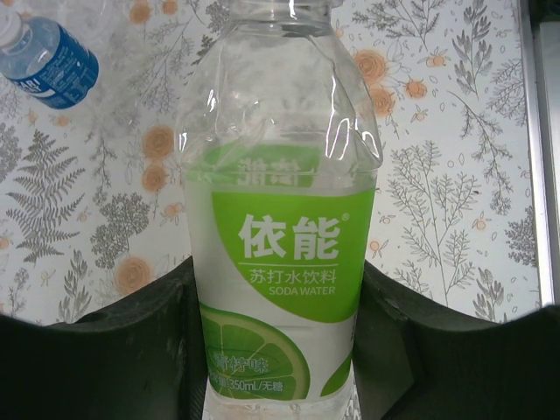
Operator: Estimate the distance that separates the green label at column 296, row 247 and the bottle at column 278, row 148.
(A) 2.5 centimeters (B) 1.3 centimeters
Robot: A
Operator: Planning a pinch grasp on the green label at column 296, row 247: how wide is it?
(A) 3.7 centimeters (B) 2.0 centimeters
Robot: A
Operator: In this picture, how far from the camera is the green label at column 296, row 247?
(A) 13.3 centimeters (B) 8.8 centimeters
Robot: B
